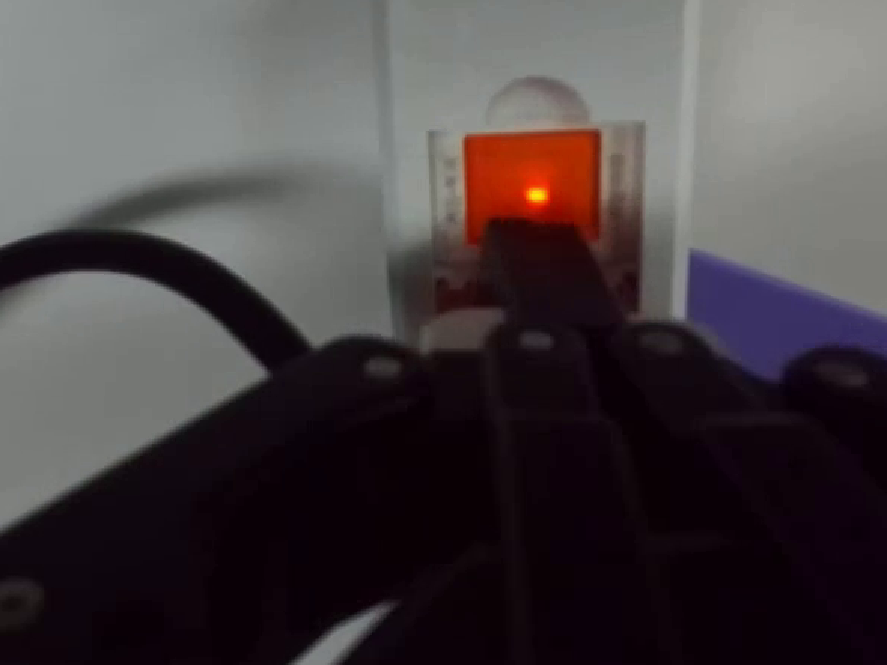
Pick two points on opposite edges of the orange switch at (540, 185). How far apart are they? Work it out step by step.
Physical span ≈ 2.1 cm
Endpoints: (466, 189), (599, 183)
Apparent span = √((599 − 466)² + (189 − 183)²) = 133 px
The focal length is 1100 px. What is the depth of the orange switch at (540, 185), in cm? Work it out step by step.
Distance from the camera = focal length × physical span / apparent span = 1100 × 2.1 / 133 = 17.4 cm
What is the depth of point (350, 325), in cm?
23.1
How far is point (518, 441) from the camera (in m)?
0.100
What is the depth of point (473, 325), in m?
0.163
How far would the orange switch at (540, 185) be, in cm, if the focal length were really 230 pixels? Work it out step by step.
Distance from the camera = focal length × physical span / apparent span = 230 × 2.1 / 133 = 3.6 cm
